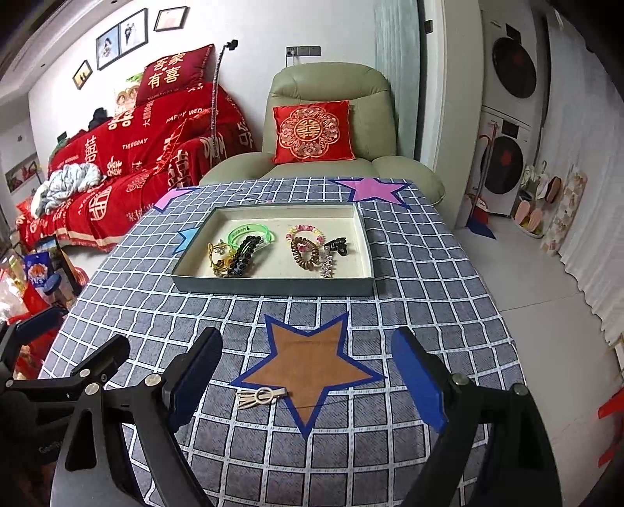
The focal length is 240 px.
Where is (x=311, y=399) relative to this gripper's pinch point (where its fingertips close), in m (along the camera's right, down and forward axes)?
(0.005, 0.100, 0.090)

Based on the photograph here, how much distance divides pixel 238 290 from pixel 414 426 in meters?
0.279

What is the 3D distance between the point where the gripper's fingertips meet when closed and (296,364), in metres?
0.142

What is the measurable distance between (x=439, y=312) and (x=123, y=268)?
0.572m

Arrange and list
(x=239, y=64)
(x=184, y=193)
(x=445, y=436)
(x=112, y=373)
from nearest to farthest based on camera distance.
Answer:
(x=445, y=436) → (x=112, y=373) → (x=184, y=193) → (x=239, y=64)

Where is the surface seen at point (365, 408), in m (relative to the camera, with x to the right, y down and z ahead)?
(0.061, 0.145, 0.208)

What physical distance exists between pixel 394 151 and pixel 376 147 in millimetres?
131

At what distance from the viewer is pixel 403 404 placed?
0.673 ft

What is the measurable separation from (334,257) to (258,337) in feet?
0.578

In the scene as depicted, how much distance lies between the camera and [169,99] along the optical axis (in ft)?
4.090

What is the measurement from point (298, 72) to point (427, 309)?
1.490 m

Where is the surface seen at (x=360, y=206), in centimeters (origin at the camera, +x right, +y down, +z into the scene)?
(12.1, -13.3, 51.3)

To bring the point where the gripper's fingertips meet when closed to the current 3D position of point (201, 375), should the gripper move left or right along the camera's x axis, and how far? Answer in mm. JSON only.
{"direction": "left", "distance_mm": 46}

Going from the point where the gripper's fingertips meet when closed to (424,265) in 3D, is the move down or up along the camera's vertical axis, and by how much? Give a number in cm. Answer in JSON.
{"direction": "up", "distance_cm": 3.8}

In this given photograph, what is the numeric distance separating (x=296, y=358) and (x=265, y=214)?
1.021 ft

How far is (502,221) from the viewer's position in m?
1.543

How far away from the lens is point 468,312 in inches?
11.25

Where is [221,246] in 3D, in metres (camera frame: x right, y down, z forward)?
(-0.144, -0.035, 0.394)

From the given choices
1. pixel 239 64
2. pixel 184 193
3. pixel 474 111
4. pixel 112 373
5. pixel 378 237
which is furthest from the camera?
pixel 239 64

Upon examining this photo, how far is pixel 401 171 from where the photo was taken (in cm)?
84.9

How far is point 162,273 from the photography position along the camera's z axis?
374 mm

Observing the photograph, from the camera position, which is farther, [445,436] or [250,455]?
[250,455]

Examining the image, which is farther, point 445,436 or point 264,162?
point 264,162

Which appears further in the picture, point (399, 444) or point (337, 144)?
point (337, 144)

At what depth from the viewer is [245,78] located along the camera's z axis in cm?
138.1

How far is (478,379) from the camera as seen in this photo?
0.207m

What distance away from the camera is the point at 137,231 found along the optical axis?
1.614 feet
